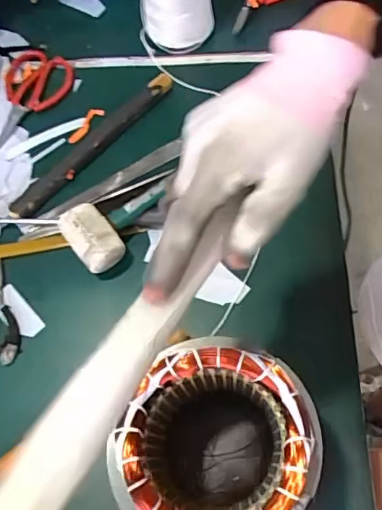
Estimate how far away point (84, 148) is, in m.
0.628
